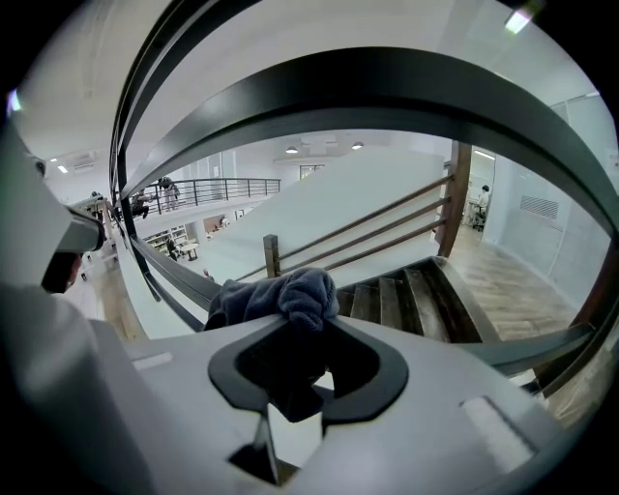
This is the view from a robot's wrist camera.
What is the distance between the camera and the wooden stairs at 425,300? (Unit: m) Just the number.
0.87
From where this photo was taken, how far away is the spot at pixel 222,269? (Unit: m) Just the number.
2.71
For this image, determine the depth of the spot at pixel 314,274. (Unit: m) Just the number.
0.10
How far does the camera sit from the spot at pixel 430,160? (Unit: m) Just the number.
1.00
Tell me whether the spot at pixel 221,266 is closer to the camera than the spot at pixel 249,236. Write 1 for yes and 0 for no.
0
Estimate the camera's range to the spot at pixel 368,310. (Unit: m) Just the number.
1.18
What's the depth to the spot at pixel 336,197? (Unit: m) Just the number.
1.44
